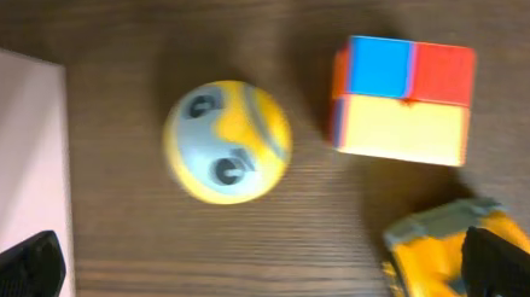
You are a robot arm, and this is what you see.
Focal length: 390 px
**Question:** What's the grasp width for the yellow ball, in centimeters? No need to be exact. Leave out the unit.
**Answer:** 6

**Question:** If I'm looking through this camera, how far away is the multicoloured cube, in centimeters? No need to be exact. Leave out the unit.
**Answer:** 16

